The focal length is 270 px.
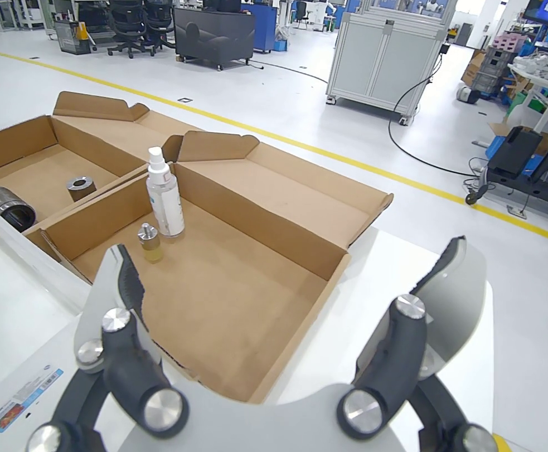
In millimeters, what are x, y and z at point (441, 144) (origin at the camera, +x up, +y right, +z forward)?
(729, 1487, 2309)

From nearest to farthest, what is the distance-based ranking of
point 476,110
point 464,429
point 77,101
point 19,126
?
1. point 464,429
2. point 19,126
3. point 77,101
4. point 476,110

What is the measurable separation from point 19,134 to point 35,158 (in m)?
0.051

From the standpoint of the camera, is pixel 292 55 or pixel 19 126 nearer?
pixel 19 126

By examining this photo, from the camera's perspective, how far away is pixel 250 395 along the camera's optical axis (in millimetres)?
268

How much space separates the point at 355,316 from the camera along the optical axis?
1.150ft

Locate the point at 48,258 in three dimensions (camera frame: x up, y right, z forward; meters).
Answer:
(-0.032, -0.222, 0.253)

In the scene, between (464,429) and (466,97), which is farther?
(466,97)

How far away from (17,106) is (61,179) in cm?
263.5

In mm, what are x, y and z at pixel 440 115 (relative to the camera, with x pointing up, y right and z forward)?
(1228, 1836, 2857)

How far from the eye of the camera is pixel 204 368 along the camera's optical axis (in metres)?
0.282

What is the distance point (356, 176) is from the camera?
1.780 meters

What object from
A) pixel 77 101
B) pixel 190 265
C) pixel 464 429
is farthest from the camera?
pixel 77 101

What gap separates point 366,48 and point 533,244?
6.538ft

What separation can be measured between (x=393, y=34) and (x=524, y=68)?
102.9cm

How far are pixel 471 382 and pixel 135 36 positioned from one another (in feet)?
16.095

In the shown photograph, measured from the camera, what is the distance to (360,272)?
0.404 meters

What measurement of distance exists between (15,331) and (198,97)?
270.9 cm

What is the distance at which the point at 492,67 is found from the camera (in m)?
3.298

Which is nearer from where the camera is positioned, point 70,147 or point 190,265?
point 190,265

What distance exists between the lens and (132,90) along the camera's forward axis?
258.9cm

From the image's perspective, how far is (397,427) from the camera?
0.838ft

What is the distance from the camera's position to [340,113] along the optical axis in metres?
2.596
